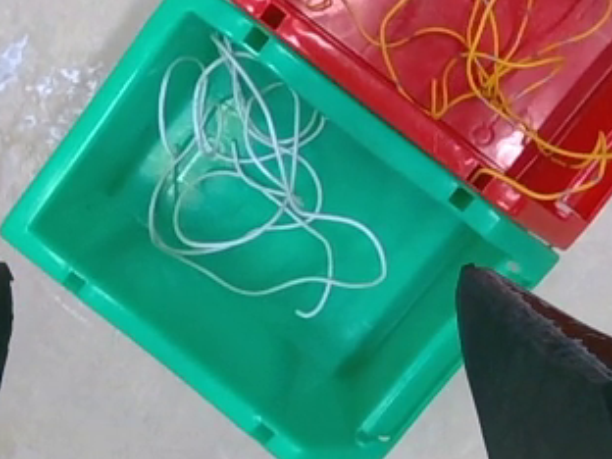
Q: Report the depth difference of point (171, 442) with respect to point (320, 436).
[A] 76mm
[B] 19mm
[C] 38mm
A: [A]
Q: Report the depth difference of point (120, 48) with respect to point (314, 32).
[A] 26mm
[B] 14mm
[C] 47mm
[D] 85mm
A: [D]
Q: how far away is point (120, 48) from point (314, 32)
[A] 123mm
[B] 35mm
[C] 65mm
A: [A]
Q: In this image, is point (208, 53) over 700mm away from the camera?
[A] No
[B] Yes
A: [A]
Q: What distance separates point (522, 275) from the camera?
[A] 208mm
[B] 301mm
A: [B]
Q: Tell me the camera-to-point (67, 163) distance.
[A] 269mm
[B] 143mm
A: [A]
